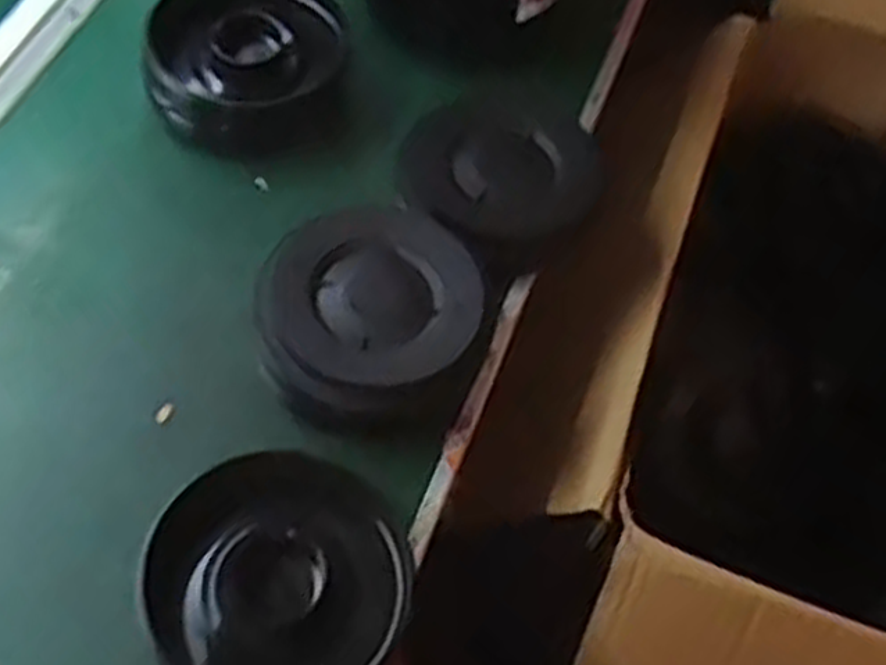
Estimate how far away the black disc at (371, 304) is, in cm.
58.2
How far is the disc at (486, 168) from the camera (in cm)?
65.4
